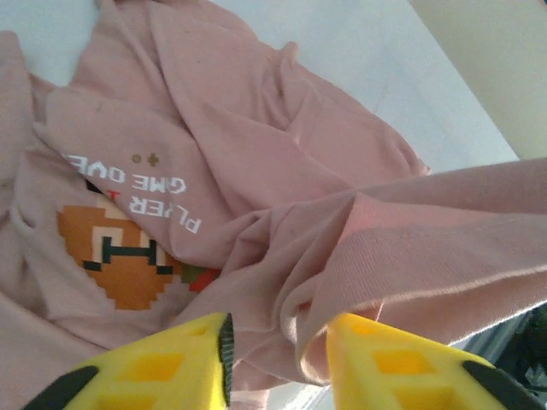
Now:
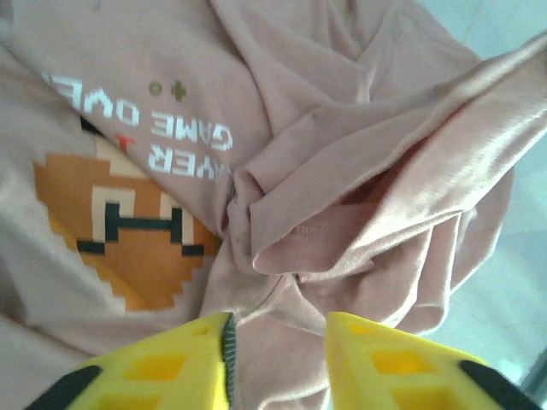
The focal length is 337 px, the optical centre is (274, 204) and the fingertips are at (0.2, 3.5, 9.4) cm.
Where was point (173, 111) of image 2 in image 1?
[148, 173]
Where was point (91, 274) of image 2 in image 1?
[92, 283]
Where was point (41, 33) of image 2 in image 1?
[62, 129]
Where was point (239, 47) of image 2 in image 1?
[191, 128]
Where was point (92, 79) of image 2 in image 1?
[94, 155]
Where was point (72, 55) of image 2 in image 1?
[81, 141]
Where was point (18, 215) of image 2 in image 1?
[46, 244]
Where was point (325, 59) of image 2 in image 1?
[261, 131]
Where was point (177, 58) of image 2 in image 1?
[152, 138]
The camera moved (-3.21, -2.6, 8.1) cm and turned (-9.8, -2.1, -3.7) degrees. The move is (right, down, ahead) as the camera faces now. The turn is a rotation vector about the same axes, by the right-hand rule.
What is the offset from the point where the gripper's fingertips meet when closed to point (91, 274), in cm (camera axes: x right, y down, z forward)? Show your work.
Match in image 1: (92, 283)
Lens distortion: small
Corrected for the turn = (92, 283) rotated by (9.8, 2.1, 3.7) degrees = (109, 212)
Parallax in y = 212 - 274 = -62 px
Pixels from centre = 212 - 204 = 8 px
Depth = (focal length * move down - pixels from centre * move ahead) / parallax = (337 * (-2.6) - 8 * 8.1) / (-62) = (-876.2 - 64.8) / (-62) = -941 / (-62) = 15.2 cm
Right of the camera = (x - centre x) * depth / focal length = (91 - 274) * 15.2 / 337 = -8.3 cm
Down from the camera = (y - centre y) * depth / focal length = (274 - 204) * 15.2 / 337 = 3.2 cm
Offset = (right, down, depth) - fingertips = (-8.3, 3.2, 15.2) - (0.2, 3.5, 9.4) = (-8.5, -0.3, 5.8) cm
Would the fingertips close on that exact spot? no
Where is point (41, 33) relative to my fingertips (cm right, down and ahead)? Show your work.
Match in image 1: (62, 129)
Lens distortion: small
Corrected for the turn = (62, 129) rotated by (9.8, 2.1, 3.7) degrees = (75, 54)
Parallax in x = 75 - 41 = 34 px
Pixels from centre = 75 - 274 = -199 px
Depth = (focal length * move right - pixels from centre * move ahead) / parallax = (337 * (-3.21) - (-199) * 8.1) / 34 = (-1081.77 - (-1611.9)) / 34 = 530.13 / 34 = 15.6 cm
Right of the camera = (x - centre x) * depth / focal length = (41 - 274) * 15.6 / 337 = -10.8 cm
Down from the camera = (y - centre y) * depth / focal length = (33 - 204) * 15.6 / 337 = -7.9 cm
Offset = (right, down, depth) - fingertips = (-10.8, -7.9, 15.6) - (0.2, 3.5, 9.4) = (-11.0, -11.4, 6.2) cm
Would the fingertips close on that exact spot? no
